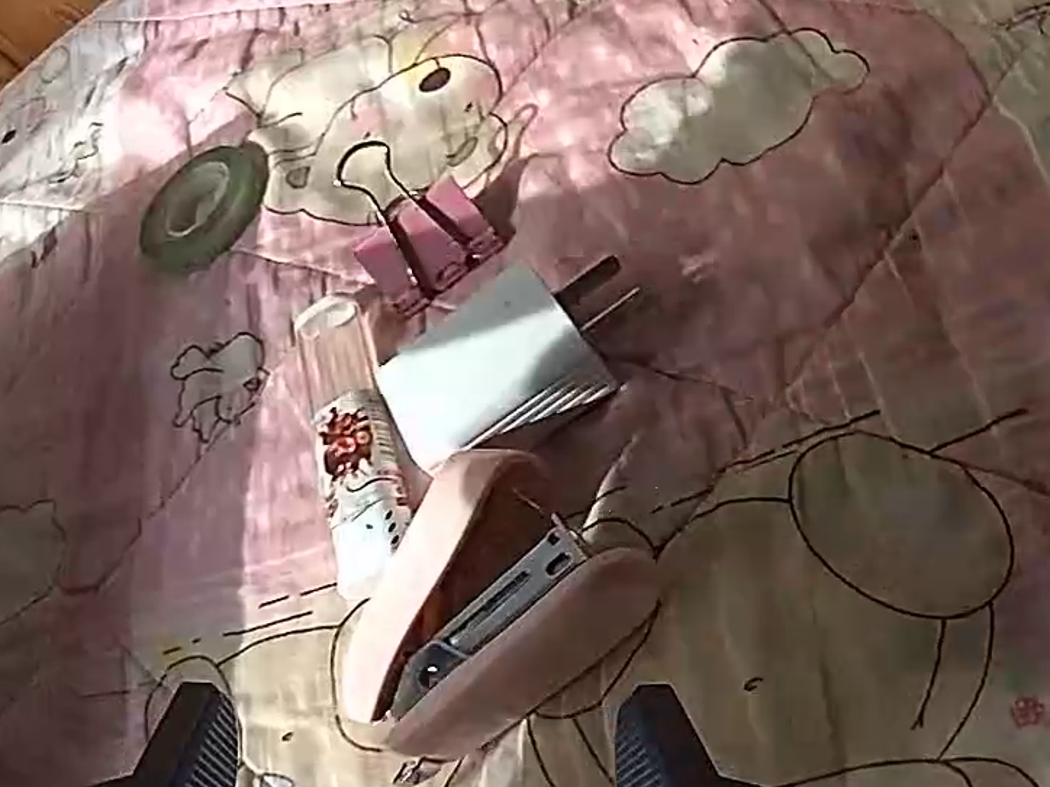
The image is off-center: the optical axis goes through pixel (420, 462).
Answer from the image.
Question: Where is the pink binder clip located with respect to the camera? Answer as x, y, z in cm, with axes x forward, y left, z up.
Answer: (21.8, -0.2, 5.9)

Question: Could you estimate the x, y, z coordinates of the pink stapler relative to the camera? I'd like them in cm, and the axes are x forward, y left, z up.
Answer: (15.6, -1.3, -2.5)

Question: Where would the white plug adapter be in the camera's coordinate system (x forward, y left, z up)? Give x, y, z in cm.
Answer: (17.8, -1.5, 2.1)

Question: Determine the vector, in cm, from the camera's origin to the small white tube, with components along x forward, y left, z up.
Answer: (20.3, 1.6, 0.4)

